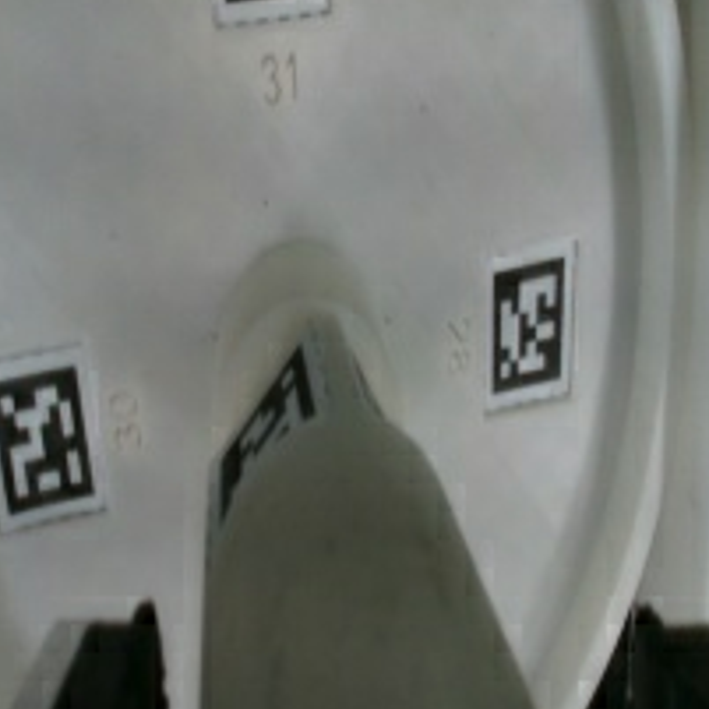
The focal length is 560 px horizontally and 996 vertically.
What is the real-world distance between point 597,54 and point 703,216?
0.034 metres

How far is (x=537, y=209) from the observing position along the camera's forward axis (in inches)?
5.74

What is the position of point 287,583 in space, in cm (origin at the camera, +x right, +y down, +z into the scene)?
(-0.8, 1.6, 6.7)

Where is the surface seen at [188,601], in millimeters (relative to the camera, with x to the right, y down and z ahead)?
(-45, 38, 152)

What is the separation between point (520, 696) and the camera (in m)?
0.061

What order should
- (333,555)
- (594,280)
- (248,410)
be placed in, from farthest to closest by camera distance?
1. (594,280)
2. (248,410)
3. (333,555)

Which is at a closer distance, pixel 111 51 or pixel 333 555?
pixel 333 555

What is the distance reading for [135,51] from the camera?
0.122 meters

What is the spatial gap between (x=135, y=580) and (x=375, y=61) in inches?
3.83

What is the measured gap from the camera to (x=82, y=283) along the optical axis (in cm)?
13.0

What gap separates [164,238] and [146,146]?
12 mm

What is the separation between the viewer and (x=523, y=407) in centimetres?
15.7

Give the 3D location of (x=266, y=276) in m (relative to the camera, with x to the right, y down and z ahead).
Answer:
(-0.021, -0.010, 0.133)

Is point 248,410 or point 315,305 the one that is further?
point 315,305

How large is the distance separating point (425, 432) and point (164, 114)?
80mm

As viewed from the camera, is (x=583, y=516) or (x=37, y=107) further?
(x=583, y=516)

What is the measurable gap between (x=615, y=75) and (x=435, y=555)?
0.104 metres

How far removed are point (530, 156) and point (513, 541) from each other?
2.54 inches

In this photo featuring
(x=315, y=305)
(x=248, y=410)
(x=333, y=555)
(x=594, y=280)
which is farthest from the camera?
(x=594, y=280)

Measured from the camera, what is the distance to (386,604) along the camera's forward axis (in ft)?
0.203

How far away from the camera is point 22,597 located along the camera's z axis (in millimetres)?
143

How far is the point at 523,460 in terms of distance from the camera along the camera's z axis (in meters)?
0.161

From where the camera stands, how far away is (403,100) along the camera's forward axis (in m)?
0.134
